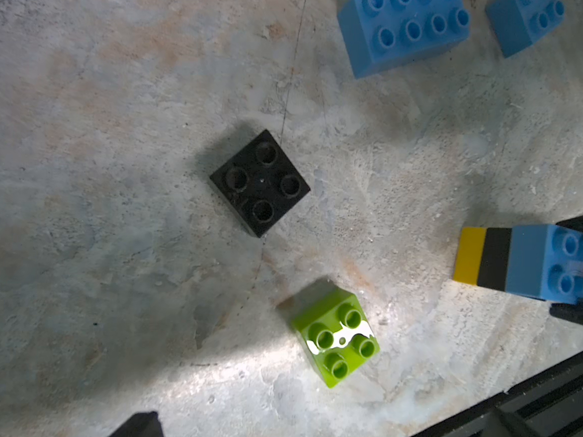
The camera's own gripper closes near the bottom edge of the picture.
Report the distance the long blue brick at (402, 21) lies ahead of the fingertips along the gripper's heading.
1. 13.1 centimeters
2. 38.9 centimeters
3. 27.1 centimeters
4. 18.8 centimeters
1

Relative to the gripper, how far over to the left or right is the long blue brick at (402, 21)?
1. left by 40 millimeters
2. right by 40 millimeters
2

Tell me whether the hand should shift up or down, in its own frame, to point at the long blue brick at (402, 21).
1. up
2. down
1

